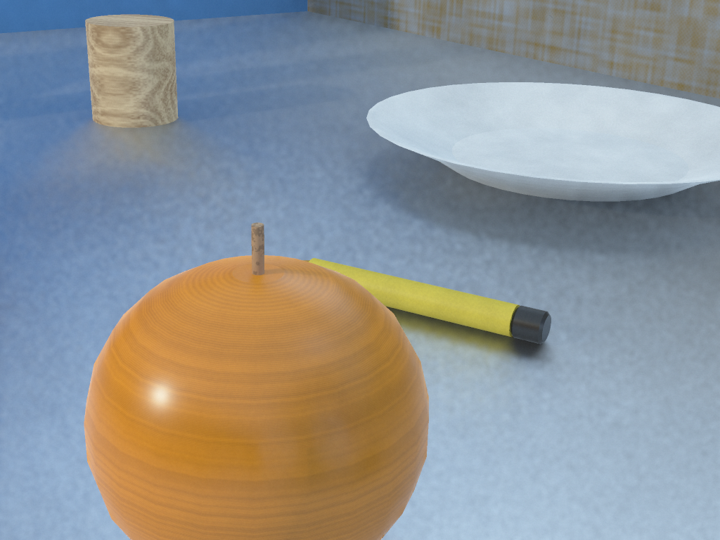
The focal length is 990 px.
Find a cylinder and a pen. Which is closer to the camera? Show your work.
Cylinder: pixel (132, 70), depth ~ 55.5 cm
Pen: pixel (450, 304), depth ~ 32.7 cm
Compare the depths: 32.7 < 55.5
Answer: pen
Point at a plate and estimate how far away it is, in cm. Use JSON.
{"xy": [559, 138], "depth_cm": 55.5}
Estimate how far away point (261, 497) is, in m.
0.174
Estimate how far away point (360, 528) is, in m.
0.186
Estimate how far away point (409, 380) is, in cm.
19.4
